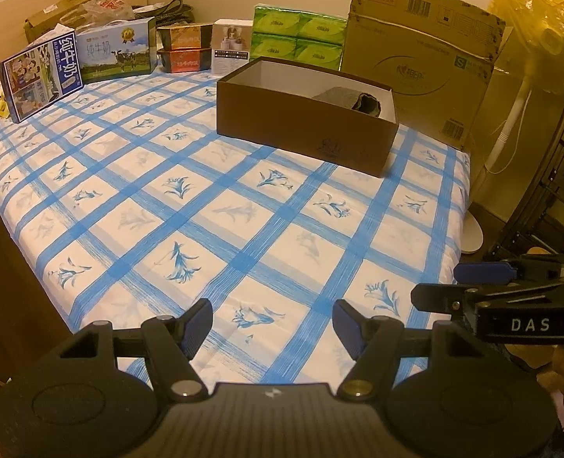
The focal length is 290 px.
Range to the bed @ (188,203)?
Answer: Around 42.8 cm.
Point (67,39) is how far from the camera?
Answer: About 60.0 cm.
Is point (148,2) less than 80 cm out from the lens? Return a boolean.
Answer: false
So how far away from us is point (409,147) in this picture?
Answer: 64.1 cm.
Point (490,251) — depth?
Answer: Estimated at 100.0 cm.
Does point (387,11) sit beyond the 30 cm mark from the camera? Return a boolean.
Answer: true
